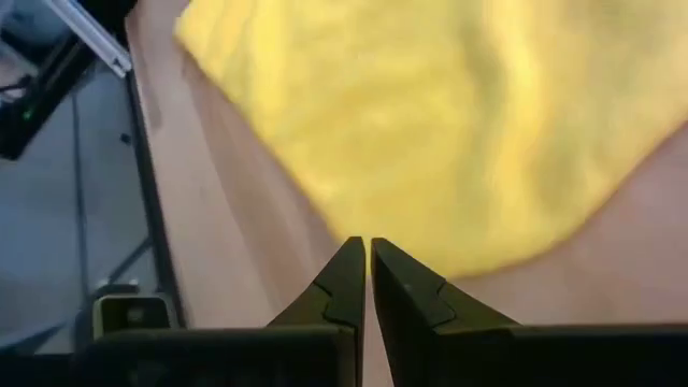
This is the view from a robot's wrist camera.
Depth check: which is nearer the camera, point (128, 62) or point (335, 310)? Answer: point (335, 310)
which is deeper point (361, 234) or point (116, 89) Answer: point (116, 89)
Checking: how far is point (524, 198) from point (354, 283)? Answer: ~4.1 inches
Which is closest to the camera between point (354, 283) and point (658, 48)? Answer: point (354, 283)
